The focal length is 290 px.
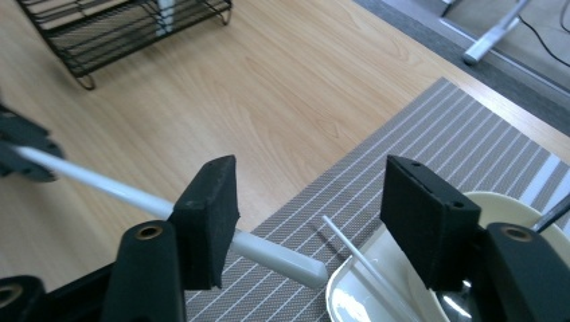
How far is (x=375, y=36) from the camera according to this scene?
1.345ft

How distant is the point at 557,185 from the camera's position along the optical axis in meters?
0.311

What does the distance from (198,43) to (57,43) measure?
0.162 metres

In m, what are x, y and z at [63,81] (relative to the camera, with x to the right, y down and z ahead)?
(-0.246, -0.088, 0.323)

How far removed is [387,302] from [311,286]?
0.177 meters

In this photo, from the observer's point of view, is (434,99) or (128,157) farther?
(434,99)

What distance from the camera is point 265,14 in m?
0.413

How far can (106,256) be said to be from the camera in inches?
9.37

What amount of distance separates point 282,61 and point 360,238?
9.19 inches

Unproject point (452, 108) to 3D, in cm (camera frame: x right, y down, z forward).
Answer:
(20.5, -6.4, 35.4)

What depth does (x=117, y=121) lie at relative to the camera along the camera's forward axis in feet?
0.997

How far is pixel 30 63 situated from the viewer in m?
0.330

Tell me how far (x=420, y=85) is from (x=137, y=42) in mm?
357

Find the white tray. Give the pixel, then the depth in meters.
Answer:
(350, 293), 0.238 meters

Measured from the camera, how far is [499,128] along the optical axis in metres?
0.345

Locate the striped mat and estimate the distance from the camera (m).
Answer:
(416, 144), 0.321 m

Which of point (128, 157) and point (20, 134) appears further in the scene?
point (128, 157)

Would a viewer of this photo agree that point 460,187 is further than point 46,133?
Yes

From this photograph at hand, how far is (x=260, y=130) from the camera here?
31.2 centimetres
